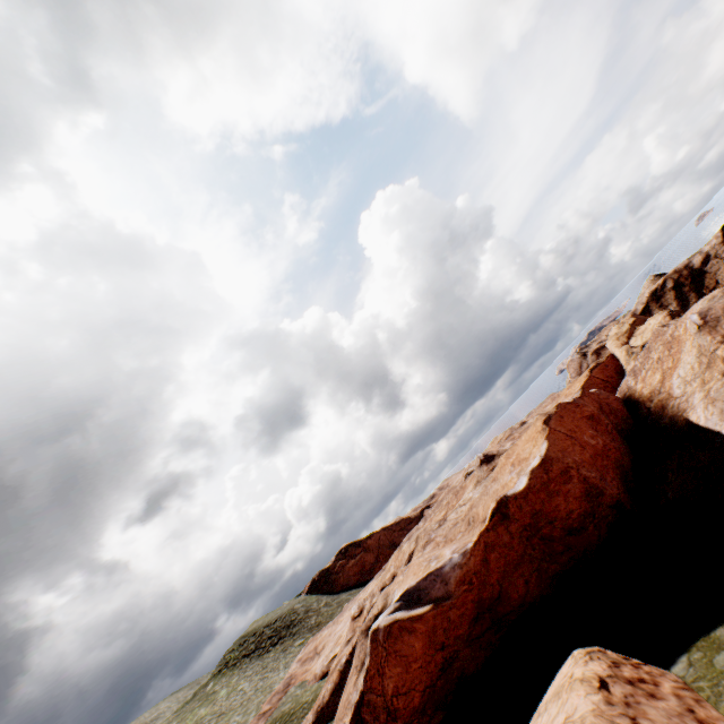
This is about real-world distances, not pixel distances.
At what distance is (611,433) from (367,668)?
28.6 m

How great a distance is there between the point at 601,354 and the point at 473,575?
60.9 metres

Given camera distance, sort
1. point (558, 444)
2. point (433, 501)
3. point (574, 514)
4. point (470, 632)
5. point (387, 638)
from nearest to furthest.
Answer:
point (387, 638) < point (470, 632) < point (574, 514) < point (558, 444) < point (433, 501)

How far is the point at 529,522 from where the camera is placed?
24.3m

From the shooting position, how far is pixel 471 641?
69.9 feet

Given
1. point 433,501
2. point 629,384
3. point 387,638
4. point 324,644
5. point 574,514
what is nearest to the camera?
point 387,638

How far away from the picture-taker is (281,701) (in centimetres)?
3150

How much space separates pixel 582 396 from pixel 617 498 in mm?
12677

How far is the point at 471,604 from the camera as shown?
21203 mm

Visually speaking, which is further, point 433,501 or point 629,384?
point 433,501

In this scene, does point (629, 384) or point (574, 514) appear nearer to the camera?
point (574, 514)

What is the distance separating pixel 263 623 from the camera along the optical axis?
58844 mm

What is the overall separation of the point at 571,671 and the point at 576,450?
16.2 m

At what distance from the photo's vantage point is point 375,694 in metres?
19.5

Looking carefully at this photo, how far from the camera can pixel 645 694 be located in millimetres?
12633

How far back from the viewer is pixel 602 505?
2609 centimetres

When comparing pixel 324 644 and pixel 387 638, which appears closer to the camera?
pixel 387 638

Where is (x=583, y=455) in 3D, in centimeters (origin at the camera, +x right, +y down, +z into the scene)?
(1682, 710, 2753)

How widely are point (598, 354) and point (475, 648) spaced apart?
62390 mm

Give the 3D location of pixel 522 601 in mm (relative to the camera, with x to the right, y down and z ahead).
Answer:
(10080, 15067, 22797)

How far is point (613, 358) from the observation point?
181 feet

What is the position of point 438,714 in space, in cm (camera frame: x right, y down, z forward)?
(409, 1886, 1938)

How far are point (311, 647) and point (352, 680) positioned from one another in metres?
22.5
